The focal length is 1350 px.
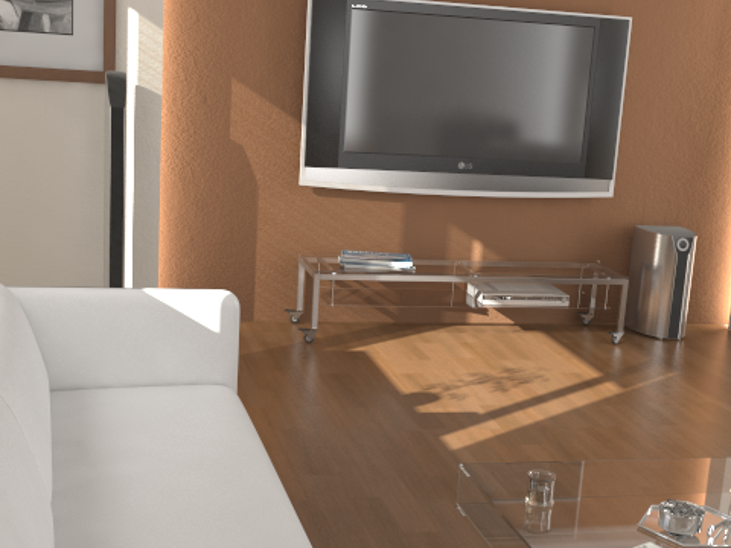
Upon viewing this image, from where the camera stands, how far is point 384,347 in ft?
20.4

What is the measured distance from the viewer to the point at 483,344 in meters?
6.40

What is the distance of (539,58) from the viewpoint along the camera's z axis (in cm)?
655

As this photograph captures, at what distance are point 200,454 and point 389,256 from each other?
9.95ft

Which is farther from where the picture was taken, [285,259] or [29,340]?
[285,259]

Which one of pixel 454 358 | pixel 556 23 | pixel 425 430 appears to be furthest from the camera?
pixel 556 23

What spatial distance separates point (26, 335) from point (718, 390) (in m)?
3.28

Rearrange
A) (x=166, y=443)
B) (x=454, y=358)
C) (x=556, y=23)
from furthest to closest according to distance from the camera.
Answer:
(x=556, y=23) → (x=454, y=358) → (x=166, y=443)

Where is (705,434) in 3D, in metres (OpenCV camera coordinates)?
(1.33, 0.63, 5.19)

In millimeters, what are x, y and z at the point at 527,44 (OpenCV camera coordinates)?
(779, -1093, 6519)

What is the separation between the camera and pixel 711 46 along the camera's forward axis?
683 cm

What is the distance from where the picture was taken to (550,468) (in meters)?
3.78

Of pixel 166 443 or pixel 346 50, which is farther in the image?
pixel 346 50

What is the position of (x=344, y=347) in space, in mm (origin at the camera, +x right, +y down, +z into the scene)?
(-92, 339, 6185)

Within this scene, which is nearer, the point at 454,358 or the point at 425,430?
the point at 425,430

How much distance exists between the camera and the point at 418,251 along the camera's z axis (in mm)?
6709

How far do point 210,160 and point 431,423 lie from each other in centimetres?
193

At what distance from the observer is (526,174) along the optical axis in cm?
665

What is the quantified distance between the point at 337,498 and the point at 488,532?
87 centimetres

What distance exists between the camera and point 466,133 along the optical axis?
6541 mm

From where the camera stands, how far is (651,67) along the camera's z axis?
6.78m

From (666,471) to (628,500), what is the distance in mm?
302

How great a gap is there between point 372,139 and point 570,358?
4.57ft
